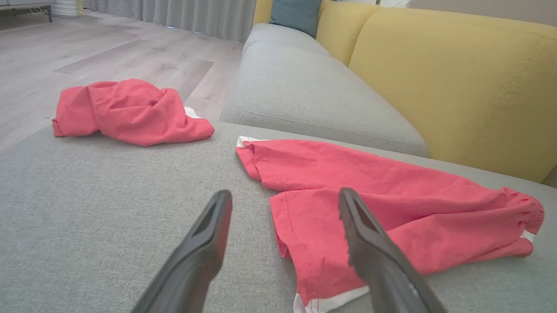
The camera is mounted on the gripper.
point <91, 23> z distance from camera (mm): 2690
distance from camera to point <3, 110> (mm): 1056
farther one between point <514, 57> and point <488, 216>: point <514, 57>
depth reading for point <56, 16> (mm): 2637
